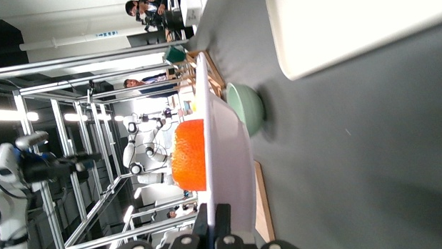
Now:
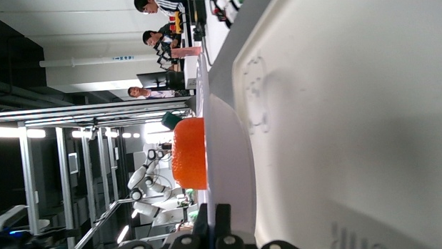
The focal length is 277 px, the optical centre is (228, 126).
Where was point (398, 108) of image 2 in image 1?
out of view
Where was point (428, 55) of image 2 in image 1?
out of view
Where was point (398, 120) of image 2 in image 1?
out of view
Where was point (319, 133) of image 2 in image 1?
out of view
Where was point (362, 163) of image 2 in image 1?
out of view
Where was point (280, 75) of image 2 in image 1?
out of view
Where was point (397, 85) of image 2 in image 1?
out of view
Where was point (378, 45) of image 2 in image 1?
out of view
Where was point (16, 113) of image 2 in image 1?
[13, 69]
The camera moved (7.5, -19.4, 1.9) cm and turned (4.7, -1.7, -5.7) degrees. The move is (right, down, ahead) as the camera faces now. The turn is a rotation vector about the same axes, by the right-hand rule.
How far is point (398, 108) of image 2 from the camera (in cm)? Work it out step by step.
Match in image 1: out of view, so can't triangulate
Depth by eye: about 13.1 cm
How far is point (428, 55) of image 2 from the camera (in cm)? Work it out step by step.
Match in image 1: out of view, so can't triangulate
Depth by eye: about 11.3 cm
